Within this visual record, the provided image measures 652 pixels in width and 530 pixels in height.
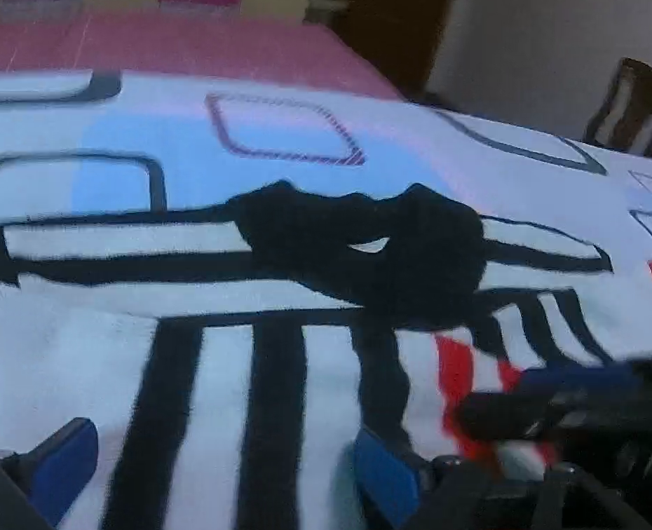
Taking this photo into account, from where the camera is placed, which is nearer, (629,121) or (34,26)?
(34,26)

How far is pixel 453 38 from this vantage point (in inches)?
129.49

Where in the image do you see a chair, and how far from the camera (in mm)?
(639, 106), 2099 mm

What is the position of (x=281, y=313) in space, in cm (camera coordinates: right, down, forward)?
(-1.8, 1.9, 20.8)

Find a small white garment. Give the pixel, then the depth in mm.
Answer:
(226, 254), 231 mm

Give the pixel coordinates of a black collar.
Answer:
(367, 247)

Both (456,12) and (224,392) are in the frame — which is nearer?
(224,392)

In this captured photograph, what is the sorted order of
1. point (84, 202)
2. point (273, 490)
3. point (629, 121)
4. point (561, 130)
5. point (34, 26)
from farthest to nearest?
point (561, 130) → point (629, 121) → point (34, 26) → point (84, 202) → point (273, 490)

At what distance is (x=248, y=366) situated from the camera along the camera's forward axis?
165 millimetres

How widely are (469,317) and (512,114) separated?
119.43 inches

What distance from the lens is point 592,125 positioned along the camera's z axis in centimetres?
236.4

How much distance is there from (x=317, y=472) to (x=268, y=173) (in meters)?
0.210

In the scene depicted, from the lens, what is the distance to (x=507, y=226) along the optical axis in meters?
0.335

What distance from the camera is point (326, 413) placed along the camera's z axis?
15.7 centimetres

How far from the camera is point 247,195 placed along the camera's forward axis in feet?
0.888

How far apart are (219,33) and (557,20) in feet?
6.586

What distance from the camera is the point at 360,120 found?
17.18 inches

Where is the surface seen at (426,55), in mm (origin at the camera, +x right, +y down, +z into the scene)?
(725, -1420, 3327)

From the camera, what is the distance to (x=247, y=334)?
0.177m

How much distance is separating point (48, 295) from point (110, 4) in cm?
235.6
